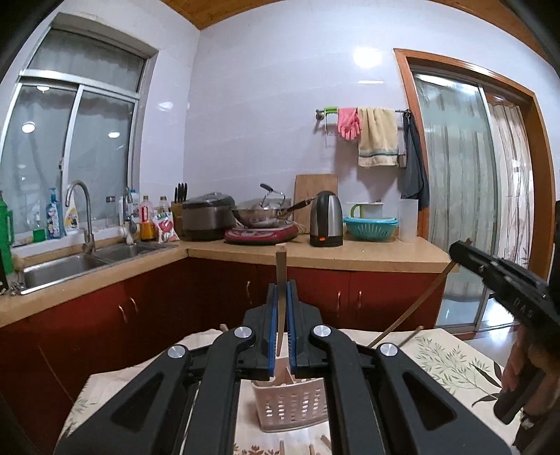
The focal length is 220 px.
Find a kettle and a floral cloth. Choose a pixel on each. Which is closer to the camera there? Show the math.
Kettle: at (325, 223), depth ≈ 87.0 cm
Floral cloth: at (440, 349), depth ≈ 40.8 cm
Compare the depths: 40.8 < 87.0
Closer: floral cloth
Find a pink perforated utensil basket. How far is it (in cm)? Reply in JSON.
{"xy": [288, 403], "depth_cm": 25.2}
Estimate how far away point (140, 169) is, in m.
1.194
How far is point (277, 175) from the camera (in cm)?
134.5
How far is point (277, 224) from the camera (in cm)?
104.5
